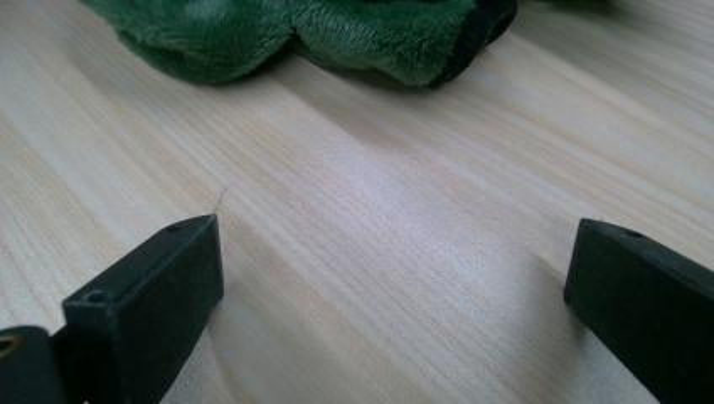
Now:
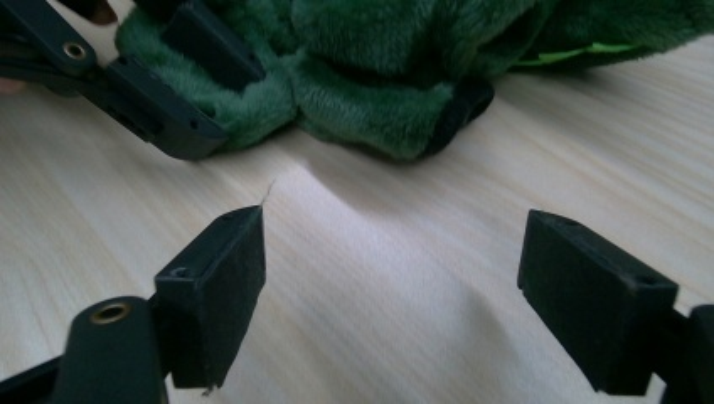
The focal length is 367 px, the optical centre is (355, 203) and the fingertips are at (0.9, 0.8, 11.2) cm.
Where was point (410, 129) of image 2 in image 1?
[427, 47]
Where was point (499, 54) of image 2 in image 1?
out of view
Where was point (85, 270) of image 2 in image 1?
[44, 213]
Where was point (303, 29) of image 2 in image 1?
out of view
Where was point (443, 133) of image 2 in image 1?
[464, 53]
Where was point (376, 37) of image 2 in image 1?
out of view
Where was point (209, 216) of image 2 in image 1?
[190, 153]
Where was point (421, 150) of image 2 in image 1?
[437, 73]
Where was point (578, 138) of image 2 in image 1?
[603, 66]
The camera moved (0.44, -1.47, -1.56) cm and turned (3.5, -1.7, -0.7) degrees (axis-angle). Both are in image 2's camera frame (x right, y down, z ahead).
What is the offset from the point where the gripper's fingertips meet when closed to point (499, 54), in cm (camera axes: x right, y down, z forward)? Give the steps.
In image 1: out of view, so can't triangulate
Depth ≈ 14.4 cm
Right of the camera = (x - centre x) * depth / focal length = (499 - 355) * 14.4 / 367 = 5.7 cm
Down from the camera = (y - centre y) * depth / focal length = (54 - 203) * 14.4 / 367 = -5.8 cm
From the fingertips = (right, down, depth) - fingertips = (5.7, -5.8, 14.4) - (0.9, 0.8, 11.2) = (4.8, -6.6, 3.2) cm
Between the fingers? no
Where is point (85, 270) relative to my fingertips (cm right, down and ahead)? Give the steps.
In image 1: (44, 213)
Lens distortion: small
With the camera's turn undone = (44, 213) rotated by (-3.5, 1.7, 0.7) degrees = (61, 231)
Disparity in y = 231 - 270 = -39 px
Pixels from centre = 231 - 203 = 28 px
Depth = (focal length * move down - pixels from centre * move ahead) / disparity = (367 * (-1.47) - 28 * (-1.56)) / (-39) = (-539.49 - (-43.68)) / (-39) = -495.81 / (-39) = 12.7 cm
Right of the camera ≈ -9.5 cm
Down from the camera ≈ 2.4 cm
From the fingertips = (right, down, depth) - fingertips = (-9.5, 2.4, 12.7) - (0.9, 0.8, 11.2) = (-10.4, 1.6, 1.5) cm
Between the fingers? no
